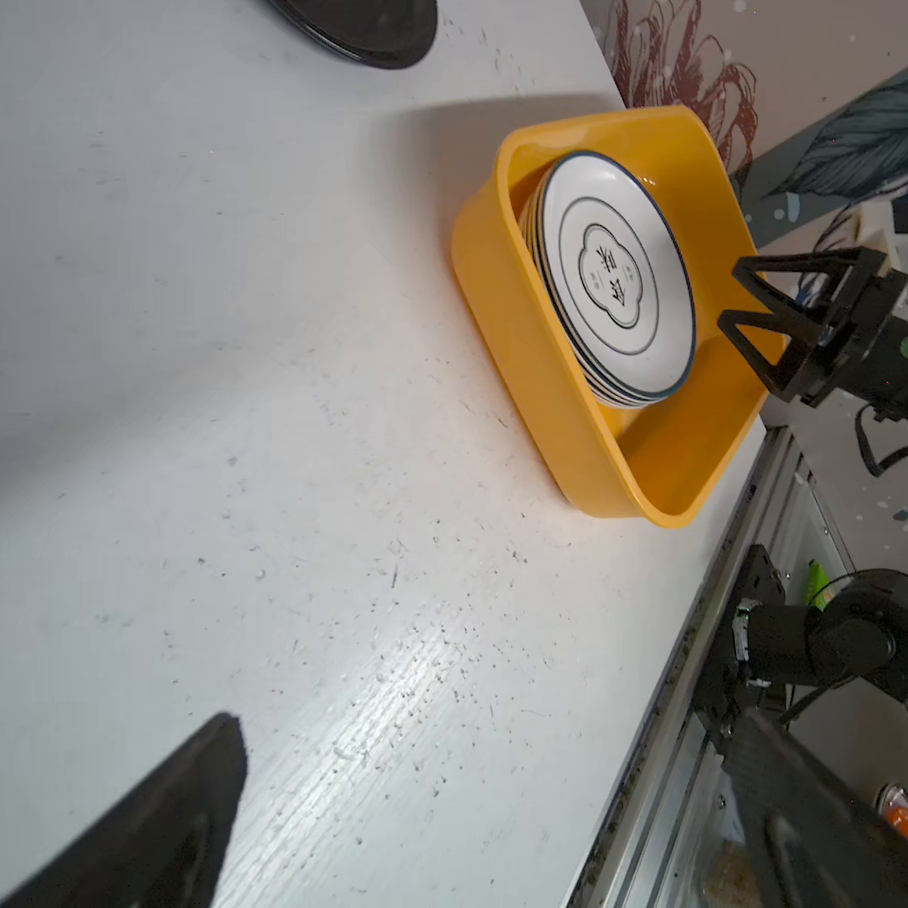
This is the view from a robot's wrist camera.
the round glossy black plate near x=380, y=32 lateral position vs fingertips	Left: 6.2 cm
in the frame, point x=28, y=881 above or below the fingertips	Below
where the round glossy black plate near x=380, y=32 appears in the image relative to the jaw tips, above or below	Above
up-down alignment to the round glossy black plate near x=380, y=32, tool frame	Up: 16.0 cm
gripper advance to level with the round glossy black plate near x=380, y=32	33.7 cm
